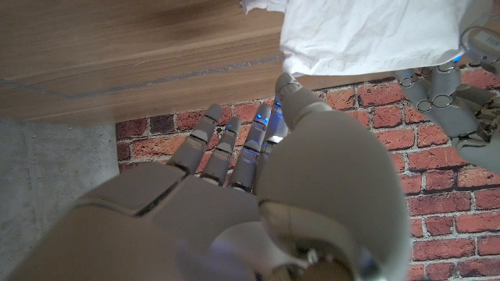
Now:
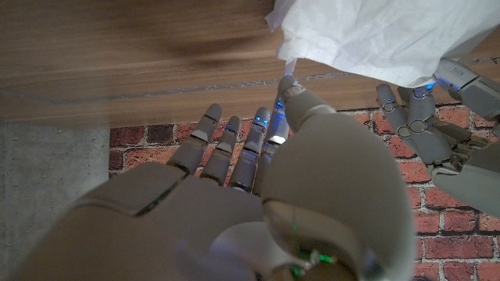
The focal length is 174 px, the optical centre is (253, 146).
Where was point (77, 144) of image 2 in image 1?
[86, 140]
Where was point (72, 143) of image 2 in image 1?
[81, 138]
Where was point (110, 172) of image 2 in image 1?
[119, 162]
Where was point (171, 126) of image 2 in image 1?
[171, 115]
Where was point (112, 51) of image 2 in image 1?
[119, 45]
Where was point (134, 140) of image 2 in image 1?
[139, 132]
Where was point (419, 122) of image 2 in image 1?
moved
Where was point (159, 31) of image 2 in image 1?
[156, 24]
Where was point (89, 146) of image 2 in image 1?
[97, 141]
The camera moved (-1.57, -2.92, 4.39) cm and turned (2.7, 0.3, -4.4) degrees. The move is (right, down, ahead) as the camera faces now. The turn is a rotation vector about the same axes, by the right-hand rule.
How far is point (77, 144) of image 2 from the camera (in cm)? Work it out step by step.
In image 1: (86, 140)
Lens distortion: small
With the camera's turn undone = (86, 140) rotated by (-2.7, -0.3, 4.4) degrees = (85, 135)
Disparity in y = 135 - 144 = -9 px, too small to triangulate
Depth ≈ 52.6 cm
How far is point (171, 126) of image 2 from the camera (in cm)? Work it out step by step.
In image 1: (171, 115)
Lens distortion: small
With the camera's turn undone = (171, 115) rotated by (-2.7, -0.3, 4.4) degrees = (173, 117)
Disparity in y = 117 - 126 = -9 px, too small to triangulate
Depth ≈ 54.2 cm
